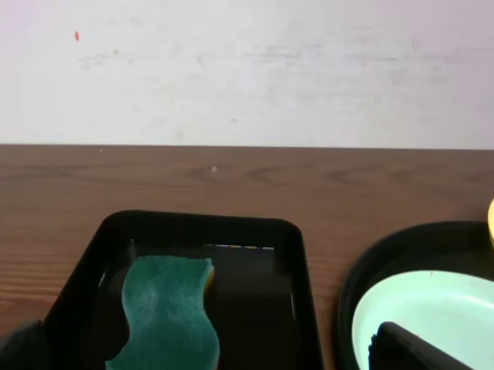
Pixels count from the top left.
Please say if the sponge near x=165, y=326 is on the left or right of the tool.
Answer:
Left, no doubt.
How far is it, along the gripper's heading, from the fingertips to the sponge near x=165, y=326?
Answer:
Roughly 5.1 in.
